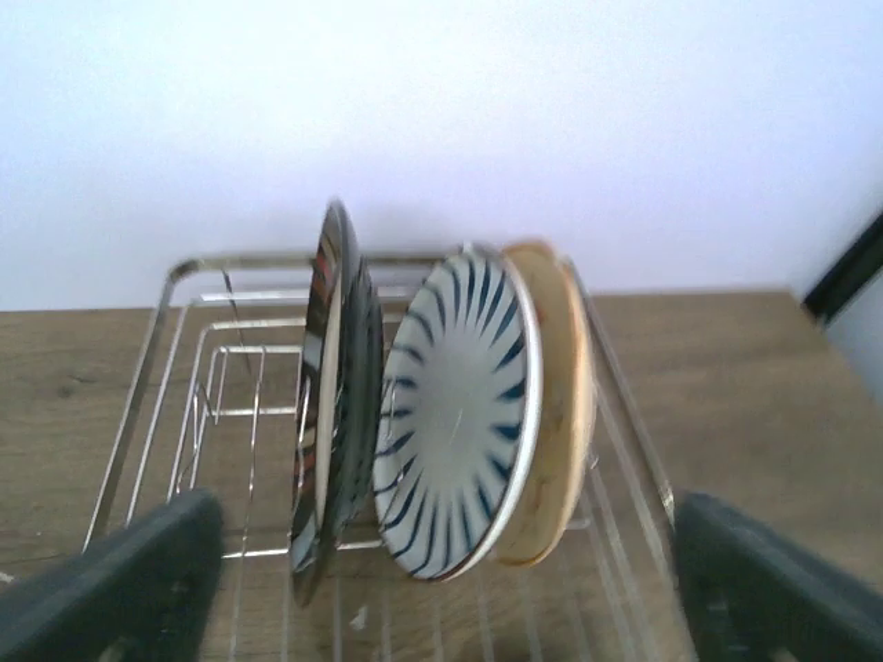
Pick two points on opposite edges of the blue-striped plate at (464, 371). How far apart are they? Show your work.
Actual size ≈ 19.2 cm
Edge pixels: (440, 580), (478, 248)
Size in pixels = √((478 − 440)² + (580 − 248)²) = 334 px
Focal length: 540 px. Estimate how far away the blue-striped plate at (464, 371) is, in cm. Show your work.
Depth = focal length × actual size ÷ size in pixels = 540 × 19.2 ÷ 334 = 31.0 cm
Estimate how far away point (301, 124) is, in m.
0.39
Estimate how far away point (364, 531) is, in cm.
38.9
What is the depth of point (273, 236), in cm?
46.0
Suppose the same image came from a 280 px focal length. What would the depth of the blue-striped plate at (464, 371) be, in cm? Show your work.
Depth = focal length × actual size ÷ size in pixels = 280 × 19.2 ÷ 334 = 16.1 cm
